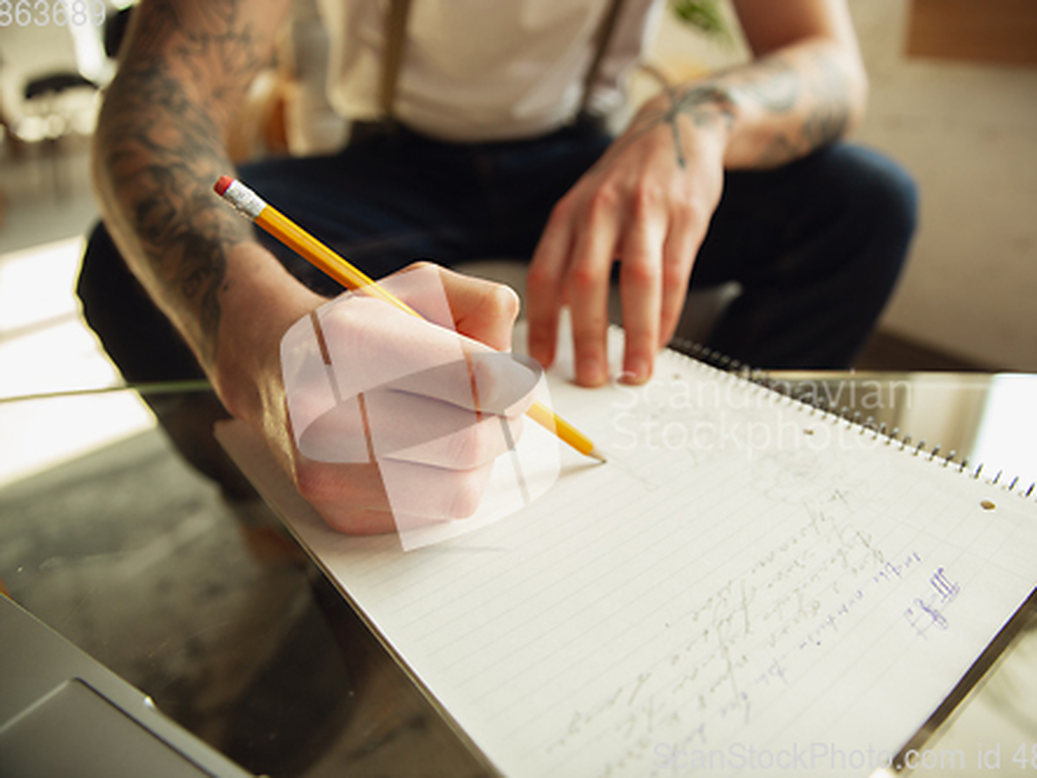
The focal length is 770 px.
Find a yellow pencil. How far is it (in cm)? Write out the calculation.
Location: (365, 283)
Endpoints: (220, 181), (603, 461)
Size in pixels = √((603 - 220)² + (461 - 181)²) = 474 px
Actual size ≈ 15.1 cm
Depth = focal length × actual size / size in pixels = 770 × 15.1 / 474 = 24.5 cm
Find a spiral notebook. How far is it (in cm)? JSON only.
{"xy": [701, 585], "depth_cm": 24.0}
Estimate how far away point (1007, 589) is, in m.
0.238
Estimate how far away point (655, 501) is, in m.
0.274
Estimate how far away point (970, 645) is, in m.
0.222
